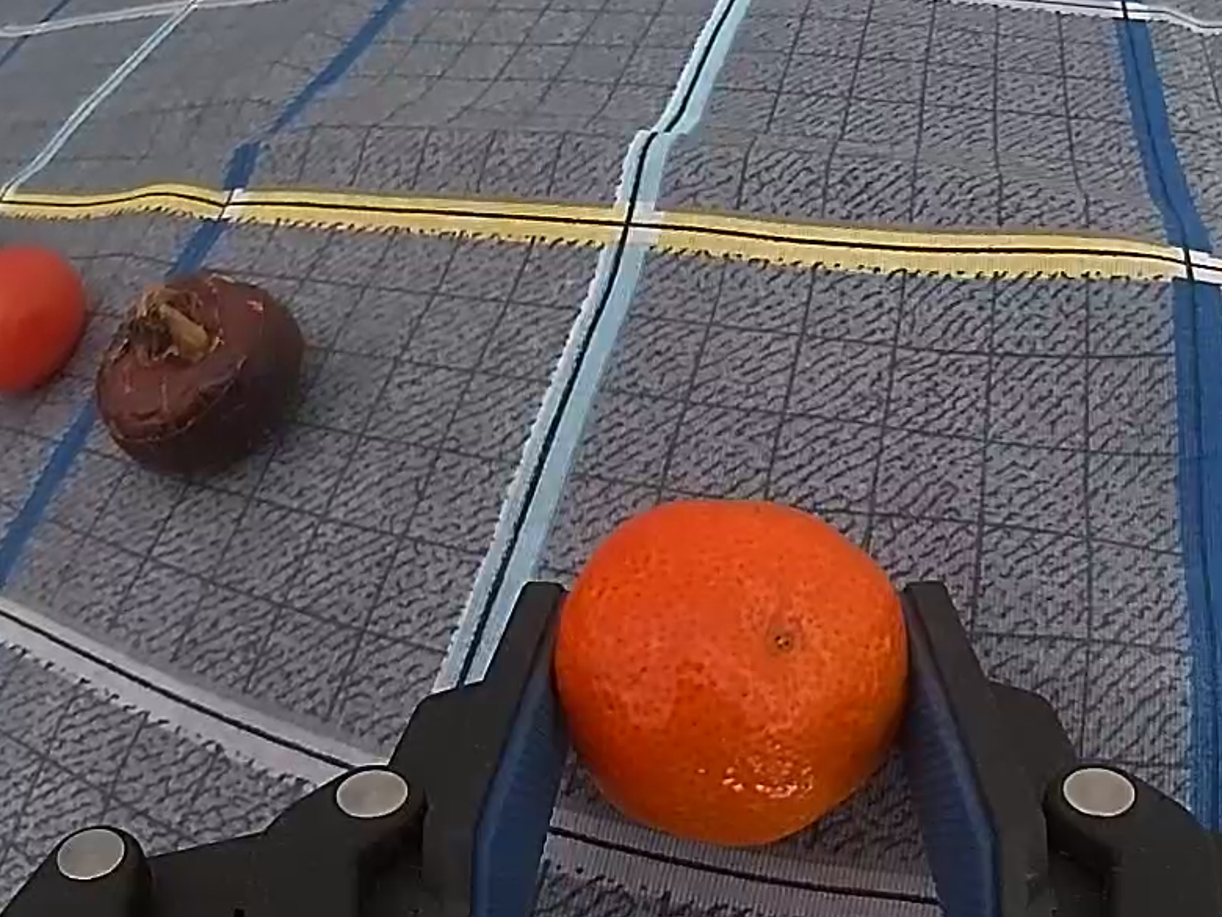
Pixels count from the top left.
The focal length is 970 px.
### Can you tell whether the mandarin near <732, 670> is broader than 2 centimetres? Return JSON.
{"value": true}

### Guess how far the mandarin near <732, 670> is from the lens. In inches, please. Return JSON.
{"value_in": 3.8}

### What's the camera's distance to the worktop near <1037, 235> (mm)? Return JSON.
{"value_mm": 175}

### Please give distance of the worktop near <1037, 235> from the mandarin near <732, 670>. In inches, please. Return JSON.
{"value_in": 4.4}

